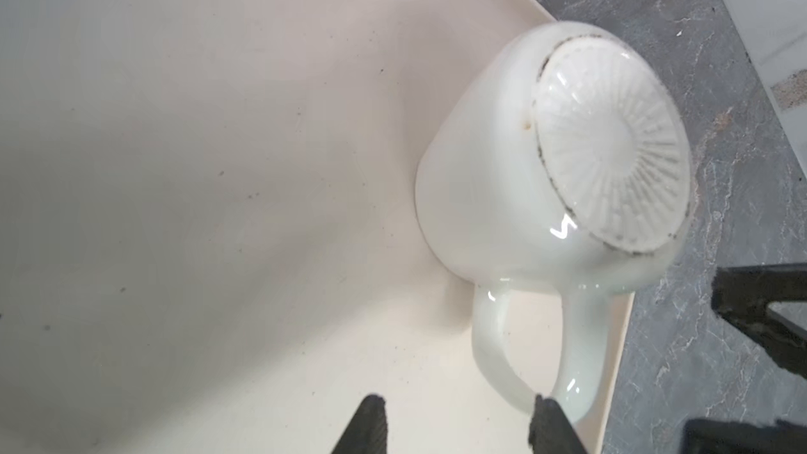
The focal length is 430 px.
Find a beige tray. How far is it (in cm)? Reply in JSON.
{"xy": [139, 276], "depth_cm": 14.3}
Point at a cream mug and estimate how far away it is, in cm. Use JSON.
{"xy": [553, 178], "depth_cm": 11.6}
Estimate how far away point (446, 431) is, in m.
0.179
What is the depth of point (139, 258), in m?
0.144
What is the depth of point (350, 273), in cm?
17.6
